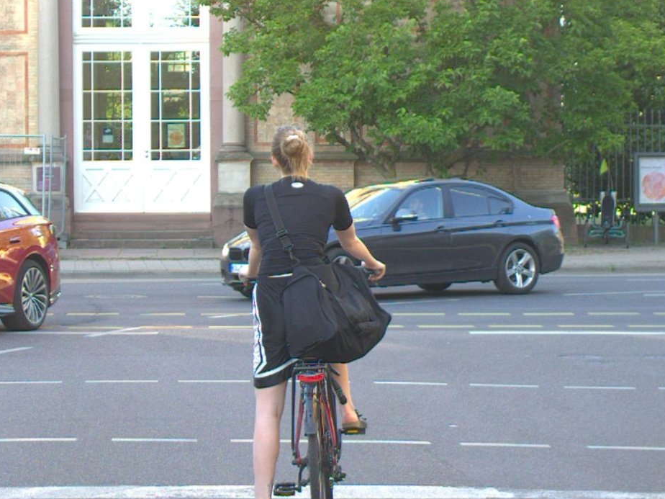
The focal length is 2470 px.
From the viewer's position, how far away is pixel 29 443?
14.1 metres

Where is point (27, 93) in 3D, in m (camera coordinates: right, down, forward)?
(-5.89, -2.99, 47.42)

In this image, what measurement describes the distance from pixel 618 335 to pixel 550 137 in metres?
22.3

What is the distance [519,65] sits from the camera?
43.3 metres

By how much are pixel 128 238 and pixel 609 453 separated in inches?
1299

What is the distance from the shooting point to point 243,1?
43.7 metres

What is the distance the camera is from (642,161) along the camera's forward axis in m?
51.4

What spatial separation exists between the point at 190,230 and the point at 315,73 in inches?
208

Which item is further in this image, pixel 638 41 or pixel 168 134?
pixel 168 134

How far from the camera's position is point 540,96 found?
44.9m

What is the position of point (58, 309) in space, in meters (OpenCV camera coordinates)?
(-2.71, 0.59, 24.36)

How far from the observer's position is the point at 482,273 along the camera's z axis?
98.7 feet

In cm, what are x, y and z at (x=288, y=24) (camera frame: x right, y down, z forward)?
(-77, -395, 4367)

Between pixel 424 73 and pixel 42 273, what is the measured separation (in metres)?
20.1

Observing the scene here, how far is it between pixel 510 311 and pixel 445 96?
17.4 metres

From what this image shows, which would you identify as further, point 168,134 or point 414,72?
point 168,134

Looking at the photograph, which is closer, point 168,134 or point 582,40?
point 582,40

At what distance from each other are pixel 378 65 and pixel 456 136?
1.84 metres

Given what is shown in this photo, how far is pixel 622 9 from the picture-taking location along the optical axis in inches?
1695

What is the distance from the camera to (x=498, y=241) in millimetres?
30056

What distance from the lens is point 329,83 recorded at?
1875 inches
